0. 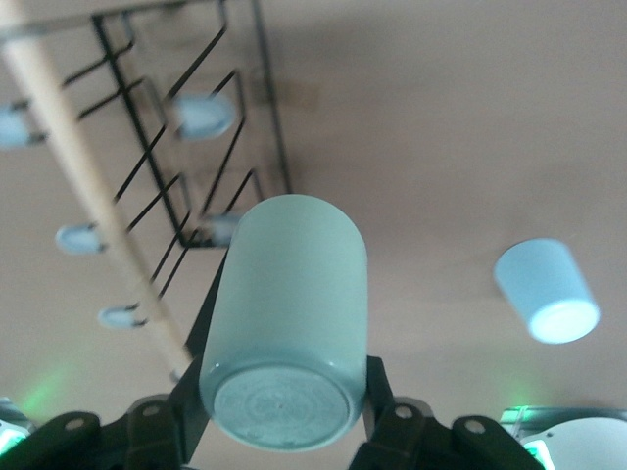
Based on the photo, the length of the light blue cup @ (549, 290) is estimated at 10.2 centimeters.
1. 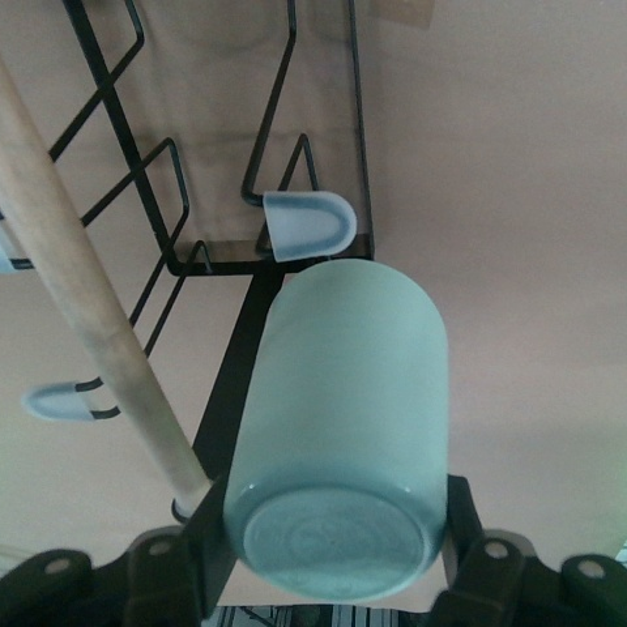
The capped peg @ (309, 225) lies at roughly 13.9 centimeters from the camera.
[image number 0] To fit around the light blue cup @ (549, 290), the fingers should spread 6.7 centimeters.
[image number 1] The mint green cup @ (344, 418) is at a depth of 12.8 centimeters.
